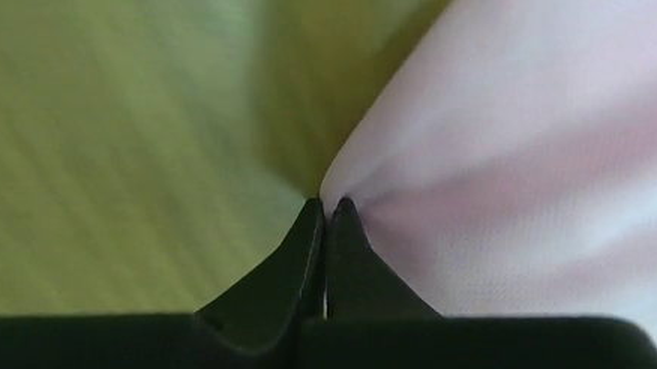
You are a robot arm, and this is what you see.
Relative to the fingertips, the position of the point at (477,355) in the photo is lower.
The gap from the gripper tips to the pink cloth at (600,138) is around 7 centimetres.
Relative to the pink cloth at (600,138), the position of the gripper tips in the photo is lower.
